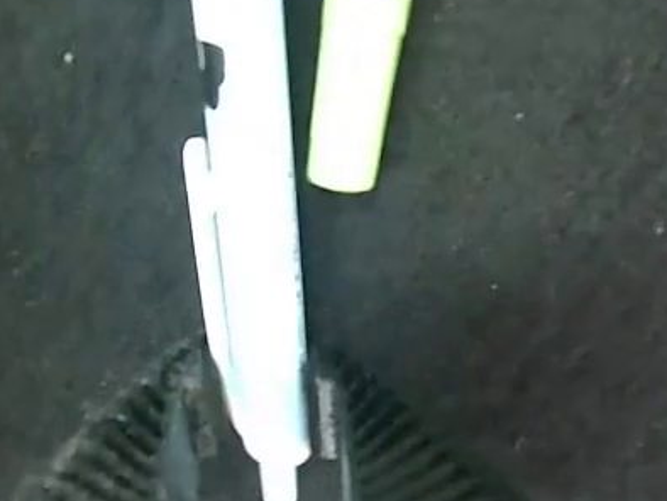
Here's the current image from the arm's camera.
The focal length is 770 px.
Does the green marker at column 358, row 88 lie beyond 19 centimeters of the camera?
nope
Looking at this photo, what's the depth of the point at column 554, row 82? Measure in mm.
It's about 106 millimeters away.
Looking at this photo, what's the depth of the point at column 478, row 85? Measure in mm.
It's roughly 106 millimeters from the lens.
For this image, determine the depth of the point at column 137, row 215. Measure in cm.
Approximately 11.2 centimeters.
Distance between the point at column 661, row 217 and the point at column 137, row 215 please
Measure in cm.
roughly 7.7 centimeters
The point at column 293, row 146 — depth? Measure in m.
About 0.109 meters.
